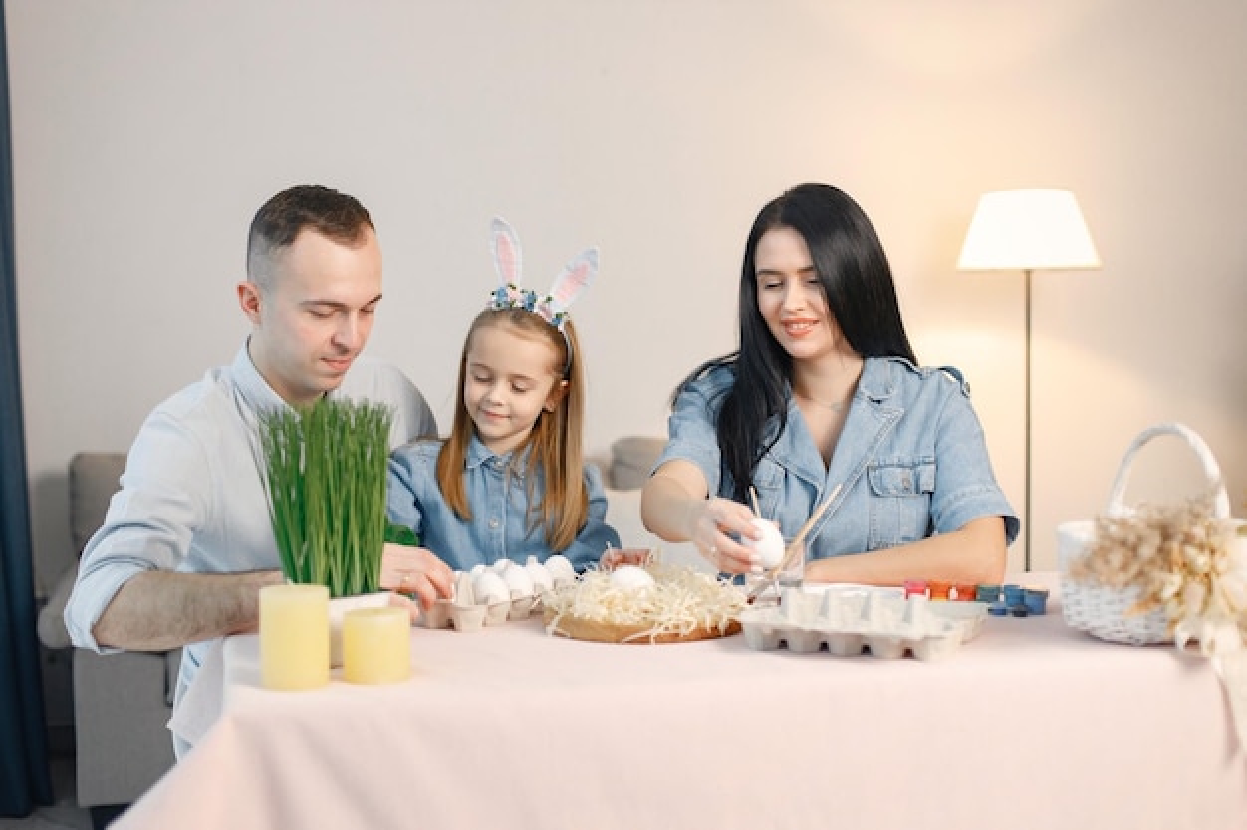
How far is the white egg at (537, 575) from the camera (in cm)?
195.1
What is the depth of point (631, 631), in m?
1.762
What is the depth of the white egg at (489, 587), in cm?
186.9
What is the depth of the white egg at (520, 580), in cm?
191.9
